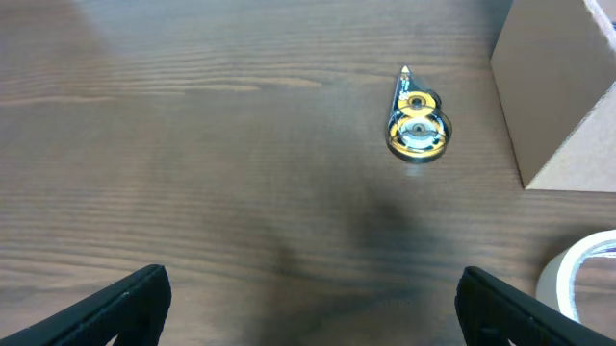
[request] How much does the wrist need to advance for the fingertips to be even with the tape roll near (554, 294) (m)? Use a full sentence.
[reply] Depth-wise, along the approach, the tape roll near (554, 294) lies in front of the fingers by 0.040 m.
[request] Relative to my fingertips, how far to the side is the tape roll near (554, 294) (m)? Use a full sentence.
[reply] The lateral offset of the tape roll near (554, 294) from the gripper fingertips is 0.121 m to the right.
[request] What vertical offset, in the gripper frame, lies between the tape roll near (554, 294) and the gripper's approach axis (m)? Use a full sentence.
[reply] In the end effector frame, the vertical misalignment between the approach axis and the tape roll near (554, 294) is 0.049 m down.
